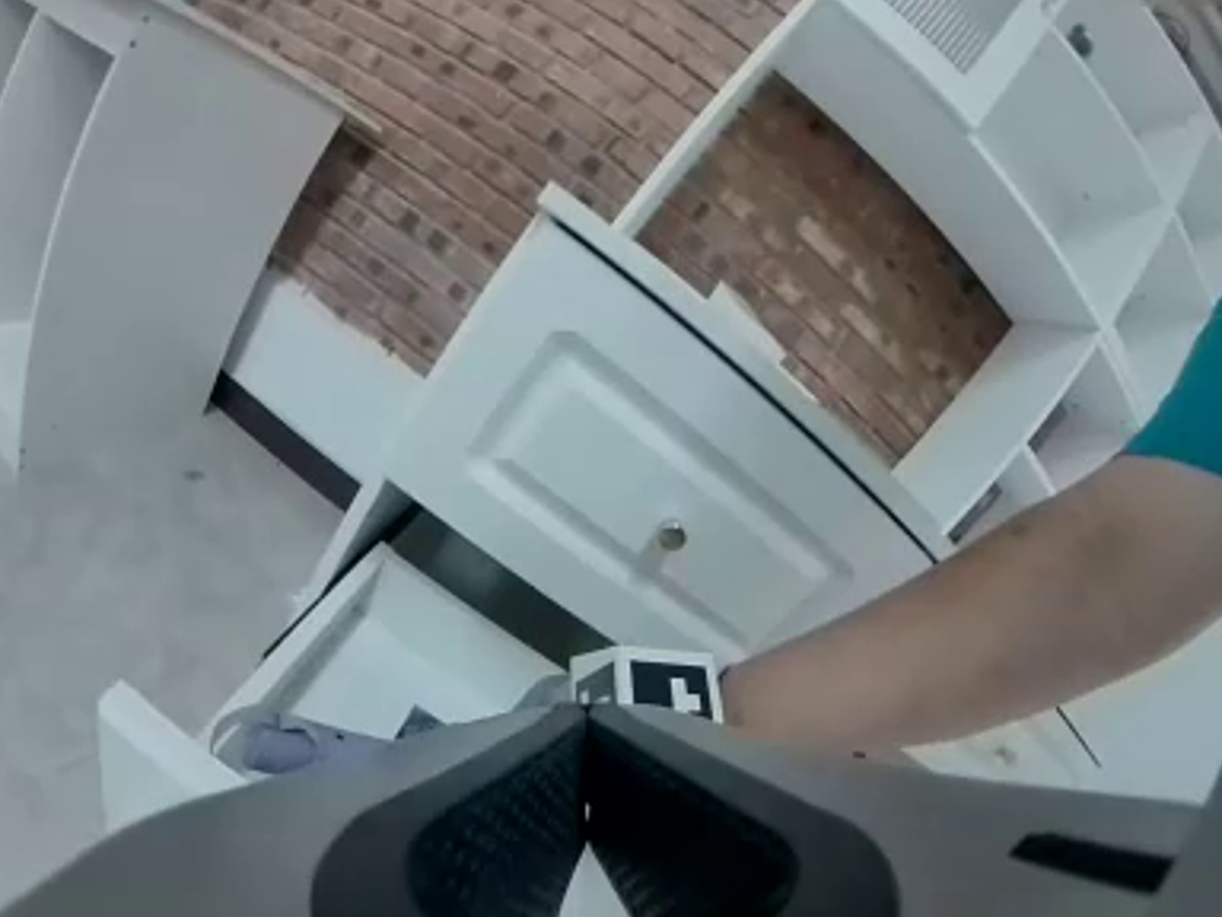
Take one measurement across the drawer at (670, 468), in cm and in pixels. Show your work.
Actual span ~ 21.5 cm
Edges: (562, 606), (742, 379)
Span in the image = sqrt((742 - 562)**2 + (606 - 379)**2) = 290 px
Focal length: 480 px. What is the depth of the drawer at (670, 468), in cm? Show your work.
Depth = focal length * actual span / span in the image = 480 * 21.5 / 290 = 35.6 cm
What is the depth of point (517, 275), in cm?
28.8
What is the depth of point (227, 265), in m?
0.728
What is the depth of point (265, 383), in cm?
99.7
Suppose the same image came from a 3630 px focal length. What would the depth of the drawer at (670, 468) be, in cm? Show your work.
Depth = focal length * actual span / span in the image = 3630 * 21.5 / 290 = 269.1 cm
